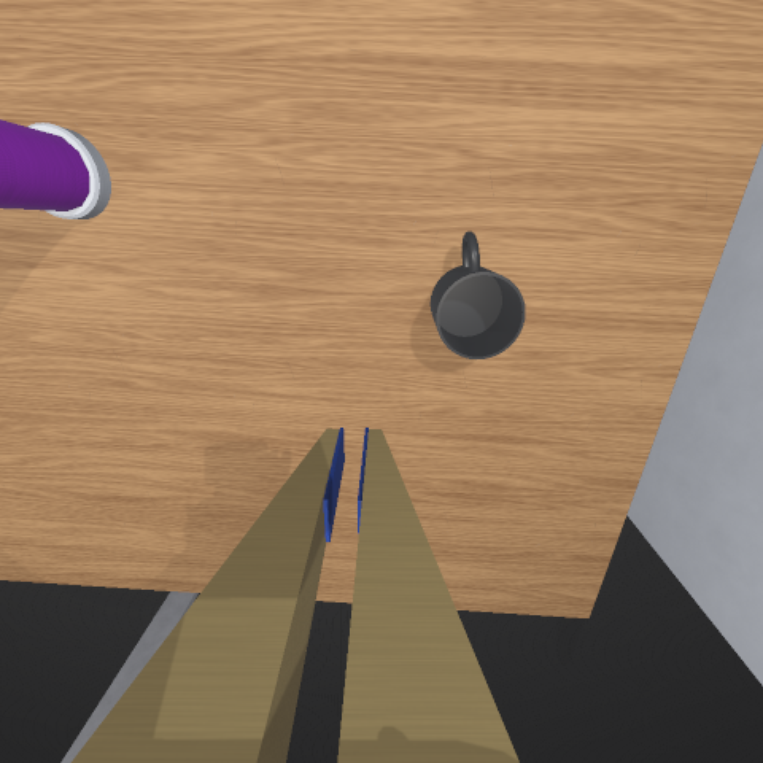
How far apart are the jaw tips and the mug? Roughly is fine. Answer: 355 mm
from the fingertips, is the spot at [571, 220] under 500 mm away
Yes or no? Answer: yes
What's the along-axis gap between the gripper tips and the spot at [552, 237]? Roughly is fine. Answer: 335 mm
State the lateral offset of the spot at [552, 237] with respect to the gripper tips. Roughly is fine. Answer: right 198 mm
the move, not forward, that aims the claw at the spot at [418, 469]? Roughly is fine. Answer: right 58 mm and down 254 mm
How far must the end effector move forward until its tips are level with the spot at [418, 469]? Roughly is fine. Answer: 338 mm
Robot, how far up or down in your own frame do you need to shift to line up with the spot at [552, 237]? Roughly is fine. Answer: up 60 mm
